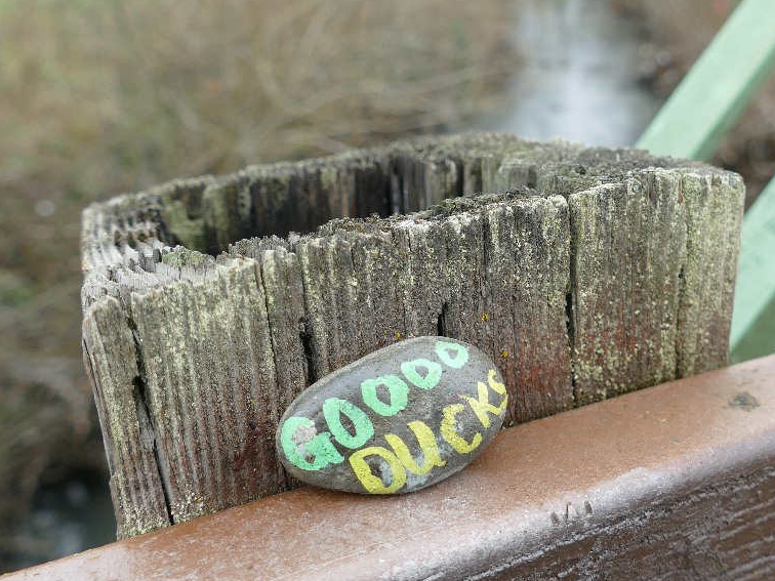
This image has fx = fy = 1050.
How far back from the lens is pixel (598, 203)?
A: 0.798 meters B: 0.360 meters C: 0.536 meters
B: 0.360 meters
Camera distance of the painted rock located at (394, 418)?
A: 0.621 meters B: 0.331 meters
B: 0.331 meters
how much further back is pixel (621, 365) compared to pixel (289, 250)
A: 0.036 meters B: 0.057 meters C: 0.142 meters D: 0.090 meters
B: 0.057 meters
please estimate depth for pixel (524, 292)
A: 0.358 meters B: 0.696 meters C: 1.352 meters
A: 0.358 meters
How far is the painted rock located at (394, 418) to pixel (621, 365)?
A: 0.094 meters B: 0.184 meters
A: 0.094 meters
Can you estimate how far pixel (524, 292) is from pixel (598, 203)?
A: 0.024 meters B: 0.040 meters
B: 0.040 meters
